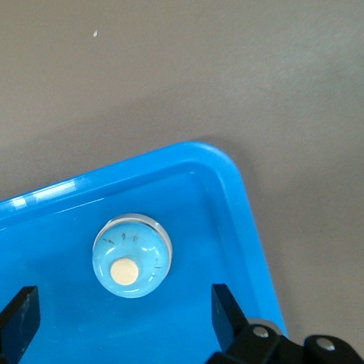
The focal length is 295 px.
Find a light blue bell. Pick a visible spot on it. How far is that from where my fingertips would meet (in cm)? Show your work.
Where the fingertips would meet: at (125, 289), depth ≈ 16.4 cm
Light blue bell: at (131, 255), depth ≈ 21.0 cm
Ahead = object depth - fingertip depth = 21.0 - 16.4 = 4.6 cm
Right of the fingertips ≈ 0.2 cm
Down from the fingertips ≈ -0.8 cm
Straight-line distance = √(ahead² + right² + down²) = √(4.6² + 0.2² + (-0.8)²) = 4.7 cm
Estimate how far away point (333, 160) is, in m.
0.220
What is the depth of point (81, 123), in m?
0.243
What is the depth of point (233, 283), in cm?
23.9
